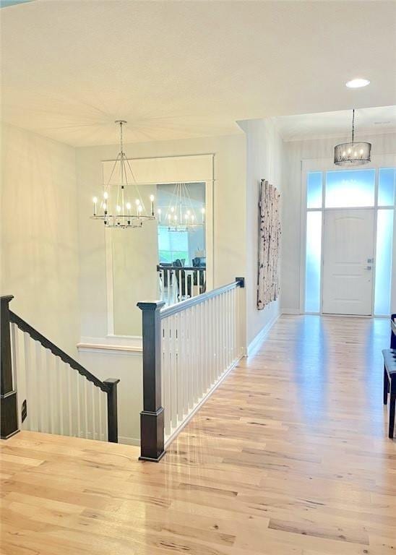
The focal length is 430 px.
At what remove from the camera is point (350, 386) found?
4.10m

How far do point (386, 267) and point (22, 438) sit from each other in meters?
6.75

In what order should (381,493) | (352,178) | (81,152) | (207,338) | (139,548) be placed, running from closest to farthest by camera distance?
(139,548)
(381,493)
(207,338)
(81,152)
(352,178)

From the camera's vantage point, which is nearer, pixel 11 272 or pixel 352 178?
pixel 11 272

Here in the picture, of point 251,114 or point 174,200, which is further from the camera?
point 174,200

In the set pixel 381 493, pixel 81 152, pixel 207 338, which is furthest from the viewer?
pixel 81 152

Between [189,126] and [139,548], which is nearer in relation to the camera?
[139,548]

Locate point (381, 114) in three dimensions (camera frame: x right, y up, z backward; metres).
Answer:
(2.83, 2.51, -6.64)

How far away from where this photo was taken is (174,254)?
8617 mm

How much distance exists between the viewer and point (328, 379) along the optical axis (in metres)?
4.32

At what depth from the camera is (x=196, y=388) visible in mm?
3637

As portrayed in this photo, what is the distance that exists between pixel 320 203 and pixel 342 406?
5.20 meters

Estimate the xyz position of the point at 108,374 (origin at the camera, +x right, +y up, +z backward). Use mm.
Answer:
(-1176, -1271, -5648)

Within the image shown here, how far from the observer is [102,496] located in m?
2.30

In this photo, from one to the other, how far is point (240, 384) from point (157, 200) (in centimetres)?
457

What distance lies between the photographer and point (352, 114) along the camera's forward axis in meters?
6.63

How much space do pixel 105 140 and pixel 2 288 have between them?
2100 millimetres

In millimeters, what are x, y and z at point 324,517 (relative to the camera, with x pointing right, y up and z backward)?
(626, -1189, -2145)

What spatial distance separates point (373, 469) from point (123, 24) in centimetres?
293

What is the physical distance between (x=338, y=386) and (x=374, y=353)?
4.88 ft

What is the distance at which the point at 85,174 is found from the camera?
5527 mm

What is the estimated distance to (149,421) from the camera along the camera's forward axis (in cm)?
270

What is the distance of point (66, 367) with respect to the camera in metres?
4.02
